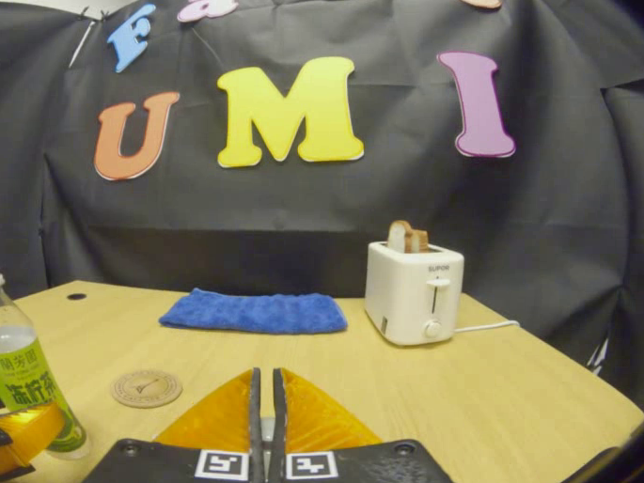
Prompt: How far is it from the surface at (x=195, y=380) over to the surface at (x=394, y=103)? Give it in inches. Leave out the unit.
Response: 28.0

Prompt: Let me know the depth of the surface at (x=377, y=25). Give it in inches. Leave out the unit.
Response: 23.3

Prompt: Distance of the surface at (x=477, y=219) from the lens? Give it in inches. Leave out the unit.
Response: 24.1

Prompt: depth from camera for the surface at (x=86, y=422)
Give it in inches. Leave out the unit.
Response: 7.0

